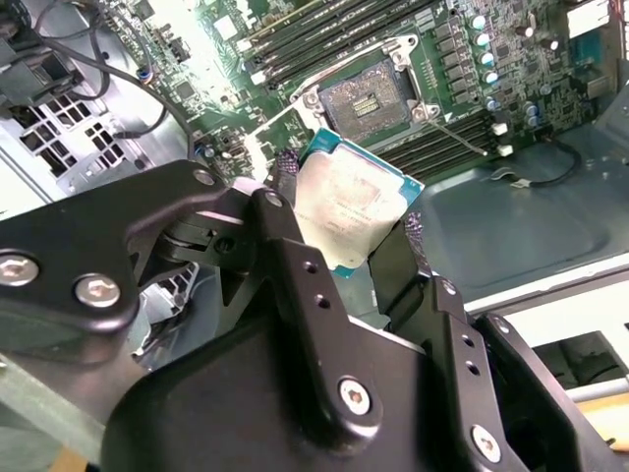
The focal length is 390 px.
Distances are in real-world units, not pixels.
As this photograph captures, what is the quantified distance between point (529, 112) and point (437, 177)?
84 millimetres

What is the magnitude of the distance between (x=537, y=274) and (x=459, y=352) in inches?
6.54

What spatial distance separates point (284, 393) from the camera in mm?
64

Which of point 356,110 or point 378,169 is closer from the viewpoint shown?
point 378,169

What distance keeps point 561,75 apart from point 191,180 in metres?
0.306

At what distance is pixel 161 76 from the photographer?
297 mm

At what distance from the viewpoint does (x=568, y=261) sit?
0.223 meters

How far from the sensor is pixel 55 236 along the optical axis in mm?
66

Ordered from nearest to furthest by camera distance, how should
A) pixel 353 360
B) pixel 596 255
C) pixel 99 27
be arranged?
pixel 353 360 → pixel 596 255 → pixel 99 27

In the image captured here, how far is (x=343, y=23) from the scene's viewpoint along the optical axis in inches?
10.65

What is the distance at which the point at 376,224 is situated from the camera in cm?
14.9

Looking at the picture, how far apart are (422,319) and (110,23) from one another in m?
0.299

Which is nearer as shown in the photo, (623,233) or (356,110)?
(623,233)

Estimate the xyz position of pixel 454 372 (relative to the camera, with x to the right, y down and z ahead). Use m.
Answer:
(0.030, 0.029, 0.081)

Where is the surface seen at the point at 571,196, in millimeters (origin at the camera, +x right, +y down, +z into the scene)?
(176, -26, 263)

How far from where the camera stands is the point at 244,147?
1.078ft

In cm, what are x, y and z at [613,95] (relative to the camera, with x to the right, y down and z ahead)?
(20.9, -9.6, 26.8)

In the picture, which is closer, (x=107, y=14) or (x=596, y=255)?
(x=596, y=255)

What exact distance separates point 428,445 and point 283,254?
46mm

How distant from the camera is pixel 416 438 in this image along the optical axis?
2.71 inches

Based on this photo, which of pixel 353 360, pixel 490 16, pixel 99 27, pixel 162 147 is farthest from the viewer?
pixel 162 147

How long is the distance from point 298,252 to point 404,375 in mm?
35

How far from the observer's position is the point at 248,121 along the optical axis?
0.316 m
